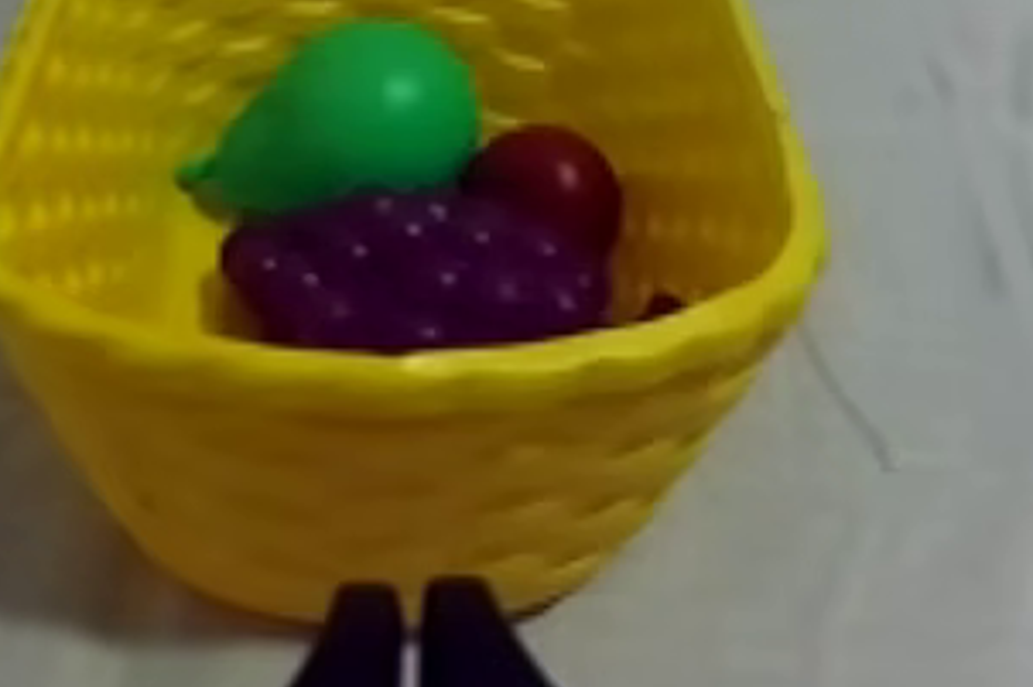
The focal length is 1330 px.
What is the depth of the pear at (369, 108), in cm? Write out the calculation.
Physical size ≈ 8.2 cm
Edges: (223, 131), (477, 92)
Size in the image = √((477 - 223)² + (131 - 92)²) = 257 px
Depth = focal length × physical size / size in the image = 1330 × 8.2 / 257 = 42.4 cm
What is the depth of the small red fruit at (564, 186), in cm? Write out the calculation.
Physical size ≈ 4.6 cm
Edges: (488, 142), (620, 219)
Size in the image = √((620 - 488)² + (219 - 142)²) = 153 px
Depth = focal length × physical size / size in the image = 1330 × 4.6 / 153 = 40.0 cm
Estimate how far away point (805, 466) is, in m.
0.351
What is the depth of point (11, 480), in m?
0.354
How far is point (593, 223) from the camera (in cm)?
38.2
